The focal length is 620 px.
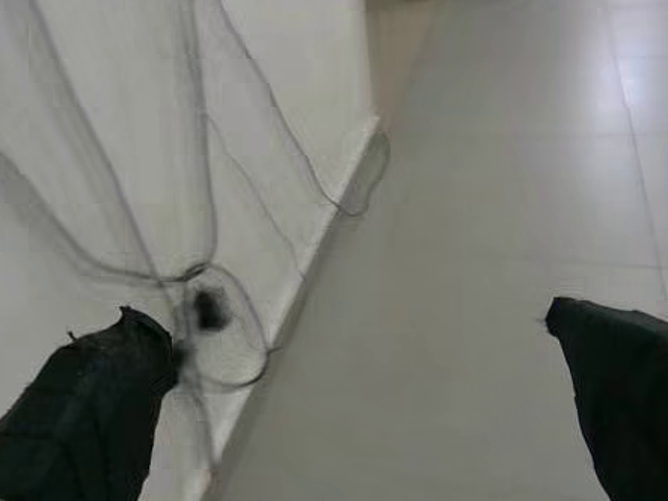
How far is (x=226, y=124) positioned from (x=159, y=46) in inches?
7.46

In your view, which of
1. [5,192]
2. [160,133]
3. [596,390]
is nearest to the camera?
[596,390]

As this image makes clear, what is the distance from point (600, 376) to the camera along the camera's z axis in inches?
3.62

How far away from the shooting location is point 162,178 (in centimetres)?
78.2

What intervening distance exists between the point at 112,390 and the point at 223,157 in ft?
2.86

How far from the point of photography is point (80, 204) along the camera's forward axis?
0.64 m

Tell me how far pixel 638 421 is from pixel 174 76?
30.96 inches

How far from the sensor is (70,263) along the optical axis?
62.7cm

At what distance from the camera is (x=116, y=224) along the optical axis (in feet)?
2.29

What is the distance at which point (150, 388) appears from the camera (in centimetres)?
9.1

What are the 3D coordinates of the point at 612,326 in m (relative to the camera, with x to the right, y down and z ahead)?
(0.040, 0.011, 0.090)

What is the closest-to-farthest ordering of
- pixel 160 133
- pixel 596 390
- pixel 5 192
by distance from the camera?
pixel 596 390, pixel 5 192, pixel 160 133

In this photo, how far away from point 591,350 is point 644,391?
0.01 meters

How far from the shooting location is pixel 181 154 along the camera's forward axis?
32.38 inches

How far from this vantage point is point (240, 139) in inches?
38.37

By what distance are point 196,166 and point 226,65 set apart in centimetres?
16.7

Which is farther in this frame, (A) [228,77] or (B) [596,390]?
(A) [228,77]

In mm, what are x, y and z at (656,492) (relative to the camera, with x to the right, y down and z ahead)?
(41, 31, 78)

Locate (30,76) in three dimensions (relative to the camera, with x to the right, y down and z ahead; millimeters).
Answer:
(-271, -155, 561)

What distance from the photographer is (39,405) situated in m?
0.07

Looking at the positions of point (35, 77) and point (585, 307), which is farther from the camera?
point (35, 77)

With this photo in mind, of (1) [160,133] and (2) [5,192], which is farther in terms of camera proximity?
(1) [160,133]

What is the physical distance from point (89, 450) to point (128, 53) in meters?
0.70
